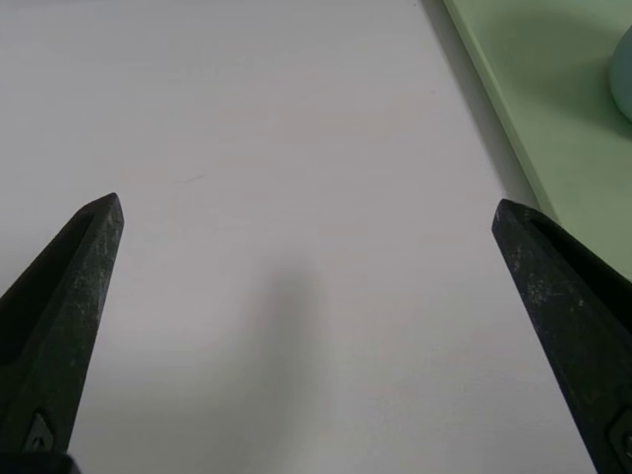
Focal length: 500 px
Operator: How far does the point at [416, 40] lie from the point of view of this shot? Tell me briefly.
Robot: 27.4 cm or so.
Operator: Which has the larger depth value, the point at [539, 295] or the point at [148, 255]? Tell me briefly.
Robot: I think the point at [148, 255].
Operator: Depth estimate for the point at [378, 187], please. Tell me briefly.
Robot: Close to 23.6 cm.
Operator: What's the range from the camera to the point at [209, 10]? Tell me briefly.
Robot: About 27.3 cm from the camera.
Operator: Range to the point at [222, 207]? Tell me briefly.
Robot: Somewhere near 22.5 cm.
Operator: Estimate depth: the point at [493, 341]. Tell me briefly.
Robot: Depth: 21.1 cm.
